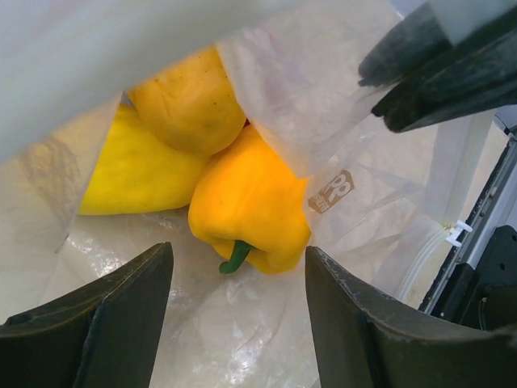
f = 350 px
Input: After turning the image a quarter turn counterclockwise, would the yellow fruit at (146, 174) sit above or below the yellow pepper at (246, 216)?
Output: below
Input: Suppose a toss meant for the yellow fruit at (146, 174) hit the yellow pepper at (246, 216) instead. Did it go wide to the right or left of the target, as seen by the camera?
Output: right
